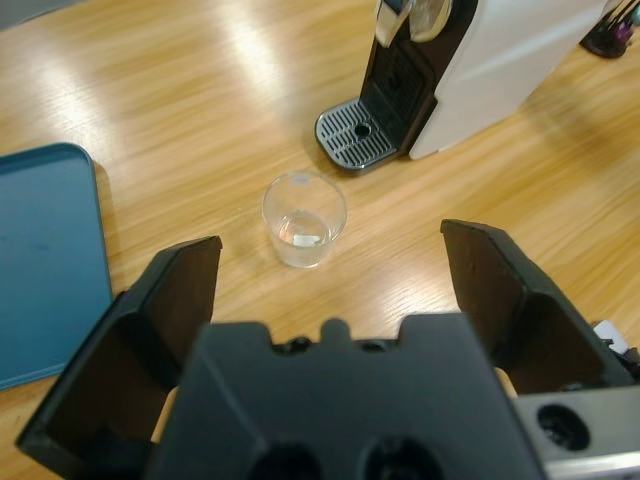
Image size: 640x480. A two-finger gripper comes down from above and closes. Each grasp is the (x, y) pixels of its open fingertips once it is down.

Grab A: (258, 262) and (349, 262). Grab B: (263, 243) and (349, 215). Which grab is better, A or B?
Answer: B

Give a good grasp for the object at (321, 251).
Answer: [[255, 211], [352, 220]]

